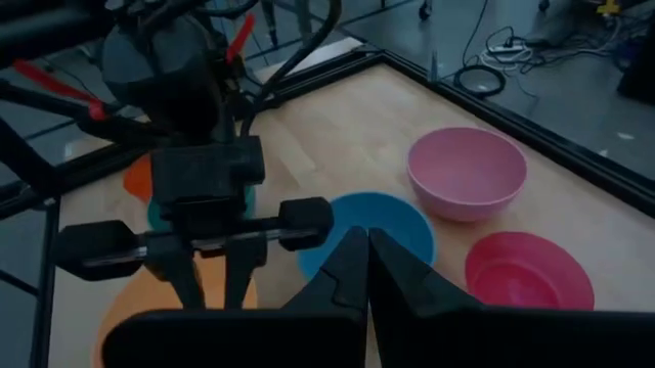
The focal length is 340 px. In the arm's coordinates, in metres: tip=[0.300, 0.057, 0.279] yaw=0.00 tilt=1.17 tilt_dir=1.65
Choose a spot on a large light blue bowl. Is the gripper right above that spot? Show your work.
Large light blue bowl: at (366, 210)
Where the gripper would land: below the picture
Offset right in the picture ≈ -0.005 m
Offset up in the picture ≈ 0.220 m
Picture right, in the arm's axes = (cos(yaw), sin(yaw)) = (cos(0.00), sin(0.00)) = (1.000, 0.000)
Picture up, in the arm's axes = (-sin(yaw), cos(yaw)) = (0.000, 1.000)
Move = offset right × picture right + offset up × picture up = -0.005 × (1.000, 0.000) + 0.220 × (0.000, 1.000) = (-0.005, 0.220) m
Goal = tip + move = (0.300, 0.057) + (-0.005, 0.220) = (0.295, 0.277) m
Length of the move = √((-0.005)² + 0.220²) = 0.220 m
Lined up (within 0.02 m)? 0.220 ≥ 0.02, so no
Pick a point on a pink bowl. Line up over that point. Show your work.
Pink bowl: at (467, 167)
Where the gripper would land: below the picture
Offset right in the picture ≈ 0.146 m
Offset up in the picture ≈ 0.307 m
Picture right, in the arm's axes = (cos(yaw), sin(yaw)) = (cos(0.00), sin(0.00)) = (1.000, 0.000)
Picture up, in the arm's axes = (-sin(yaw), cos(yaw)) = (0.000, 1.000)
Move = offset right × picture right + offset up × picture up = 0.146 × (1.000, 0.000) + 0.307 × (0.000, 1.000) = (0.146, 0.307) m
Goal = tip + move = (0.300, 0.057) + (0.146, 0.307) = (0.446, 0.364) m
Length of the move = √(0.146² + 0.307²) = 0.340 m
Already lined up (within 0.02 m)? 0.340 ≥ 0.02, so no
